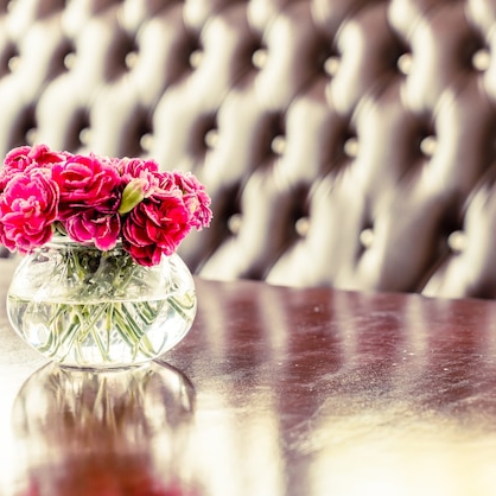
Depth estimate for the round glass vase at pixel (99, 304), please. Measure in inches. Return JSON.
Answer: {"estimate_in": 39.0}
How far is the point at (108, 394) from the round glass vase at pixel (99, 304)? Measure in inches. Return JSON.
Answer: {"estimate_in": 2.4}
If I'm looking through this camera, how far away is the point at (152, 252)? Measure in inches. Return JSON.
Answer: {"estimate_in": 38.2}
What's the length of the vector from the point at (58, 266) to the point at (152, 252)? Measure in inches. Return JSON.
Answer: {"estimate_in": 2.9}
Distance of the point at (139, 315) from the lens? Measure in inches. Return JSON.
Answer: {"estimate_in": 39.5}
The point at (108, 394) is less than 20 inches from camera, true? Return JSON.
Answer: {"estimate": false}
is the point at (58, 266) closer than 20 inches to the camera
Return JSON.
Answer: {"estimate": false}
